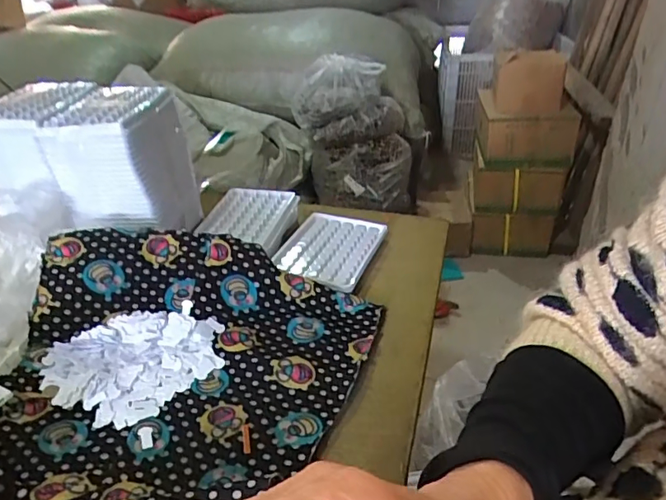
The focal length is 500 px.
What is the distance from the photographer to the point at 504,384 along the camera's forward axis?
0.294 metres

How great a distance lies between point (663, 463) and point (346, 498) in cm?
20.8

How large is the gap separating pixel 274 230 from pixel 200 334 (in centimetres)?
17.8

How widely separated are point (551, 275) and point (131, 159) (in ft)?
5.603

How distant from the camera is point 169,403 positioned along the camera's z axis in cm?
37.8

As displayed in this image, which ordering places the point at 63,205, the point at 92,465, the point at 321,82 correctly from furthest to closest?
1. the point at 321,82
2. the point at 63,205
3. the point at 92,465

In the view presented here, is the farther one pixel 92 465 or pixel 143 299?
pixel 143 299

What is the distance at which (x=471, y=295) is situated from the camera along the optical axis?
169.4cm

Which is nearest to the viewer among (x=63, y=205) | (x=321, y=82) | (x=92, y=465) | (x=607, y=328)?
(x=607, y=328)

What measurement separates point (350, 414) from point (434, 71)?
2.698 metres

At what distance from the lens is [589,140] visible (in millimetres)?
1876

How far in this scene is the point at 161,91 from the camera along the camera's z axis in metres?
0.529

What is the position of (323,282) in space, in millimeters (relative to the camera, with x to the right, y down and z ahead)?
(-9, 32, 489)

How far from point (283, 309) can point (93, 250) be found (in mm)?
176

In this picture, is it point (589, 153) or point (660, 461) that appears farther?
point (589, 153)

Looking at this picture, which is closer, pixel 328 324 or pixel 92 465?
pixel 92 465

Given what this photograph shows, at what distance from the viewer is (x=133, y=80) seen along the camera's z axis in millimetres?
1650

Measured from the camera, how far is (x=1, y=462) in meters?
0.334

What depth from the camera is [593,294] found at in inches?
12.31

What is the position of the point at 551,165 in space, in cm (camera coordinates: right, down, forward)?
(76.6, -29.6, 175.6)

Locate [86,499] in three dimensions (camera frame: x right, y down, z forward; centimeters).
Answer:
(-15.3, 15.5, 31.1)

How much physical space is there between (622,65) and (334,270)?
186.8 cm

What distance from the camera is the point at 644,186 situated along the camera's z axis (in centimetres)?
118.1
